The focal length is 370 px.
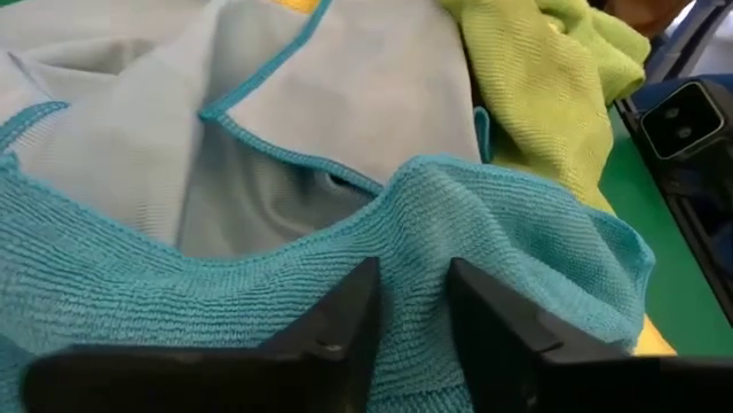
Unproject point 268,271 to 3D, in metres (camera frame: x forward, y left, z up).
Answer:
(0.104, 0.028, -0.017)

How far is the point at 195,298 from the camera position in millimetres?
97

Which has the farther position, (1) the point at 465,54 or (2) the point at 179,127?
(1) the point at 465,54

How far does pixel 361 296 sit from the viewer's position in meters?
0.08

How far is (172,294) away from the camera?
0.318 ft

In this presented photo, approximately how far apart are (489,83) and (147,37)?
18.4cm

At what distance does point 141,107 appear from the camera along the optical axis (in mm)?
131

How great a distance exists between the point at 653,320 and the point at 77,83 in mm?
318

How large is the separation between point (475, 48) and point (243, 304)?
16.8 centimetres

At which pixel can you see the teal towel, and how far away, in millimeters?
[481,248], 97 millimeters

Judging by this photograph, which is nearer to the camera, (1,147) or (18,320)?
(18,320)

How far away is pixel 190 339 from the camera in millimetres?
92

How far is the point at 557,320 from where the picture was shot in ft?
0.22

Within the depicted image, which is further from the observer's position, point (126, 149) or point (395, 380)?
point (126, 149)

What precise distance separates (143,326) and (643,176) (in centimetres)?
31.2

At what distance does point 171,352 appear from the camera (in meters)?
0.04

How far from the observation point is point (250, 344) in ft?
0.30

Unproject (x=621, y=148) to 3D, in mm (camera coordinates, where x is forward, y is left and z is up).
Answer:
(275, -188, 46)
